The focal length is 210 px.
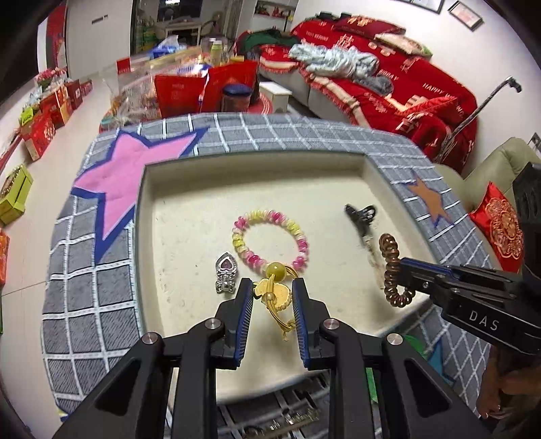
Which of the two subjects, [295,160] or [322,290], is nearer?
[322,290]

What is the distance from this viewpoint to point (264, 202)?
8.66 inches

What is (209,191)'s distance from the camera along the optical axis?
21.4 cm

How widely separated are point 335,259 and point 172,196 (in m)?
0.180

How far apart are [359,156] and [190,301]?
28.2cm

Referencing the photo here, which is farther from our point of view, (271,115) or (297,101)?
(297,101)

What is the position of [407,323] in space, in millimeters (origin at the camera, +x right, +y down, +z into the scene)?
(147, 101, 177)

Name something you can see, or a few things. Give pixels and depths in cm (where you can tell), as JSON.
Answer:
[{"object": "pink star", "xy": [135, 162], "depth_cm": 22.0}, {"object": "pink-and-yellow beaded bracelet", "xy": [270, 239]}, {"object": "purple heart", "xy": [225, 274], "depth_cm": 16.4}, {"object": "yellow cord bracelet", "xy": [276, 297]}, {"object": "grey checked cloth", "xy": [84, 290]}, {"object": "shallow tray", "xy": [189, 188], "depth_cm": 20.9}]

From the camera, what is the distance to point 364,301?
180 millimetres

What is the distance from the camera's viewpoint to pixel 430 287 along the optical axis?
0.116m

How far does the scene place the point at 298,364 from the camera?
0.140m

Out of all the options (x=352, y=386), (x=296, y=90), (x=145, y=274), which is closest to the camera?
(x=352, y=386)

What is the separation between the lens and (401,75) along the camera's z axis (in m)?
1.065

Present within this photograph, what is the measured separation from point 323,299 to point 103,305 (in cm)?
19.7

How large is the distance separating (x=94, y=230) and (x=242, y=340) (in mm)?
201

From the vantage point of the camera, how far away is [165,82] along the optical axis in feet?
1.426

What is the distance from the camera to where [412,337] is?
168mm

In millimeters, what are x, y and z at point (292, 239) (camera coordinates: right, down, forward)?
(19, 8, 200)
